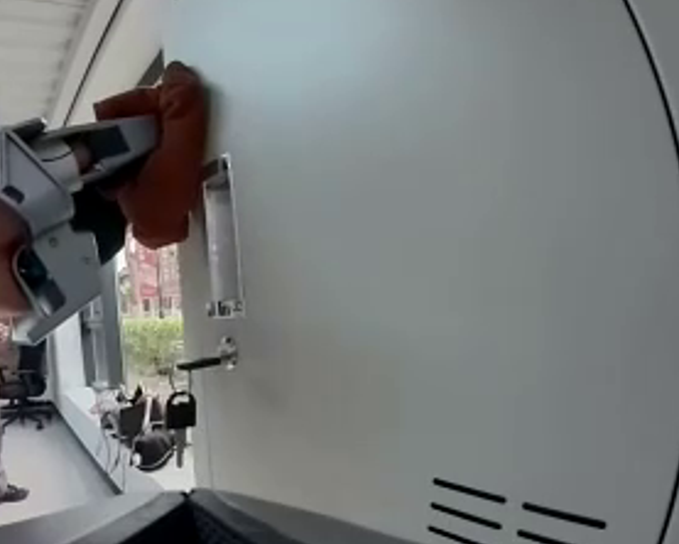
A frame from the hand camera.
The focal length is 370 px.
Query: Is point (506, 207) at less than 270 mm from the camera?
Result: Yes
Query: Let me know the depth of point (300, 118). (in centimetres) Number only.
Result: 18.5
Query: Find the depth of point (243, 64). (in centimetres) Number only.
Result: 21.1
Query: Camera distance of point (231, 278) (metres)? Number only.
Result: 0.224
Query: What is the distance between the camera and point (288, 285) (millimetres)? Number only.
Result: 193
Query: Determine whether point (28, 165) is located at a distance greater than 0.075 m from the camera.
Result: Yes
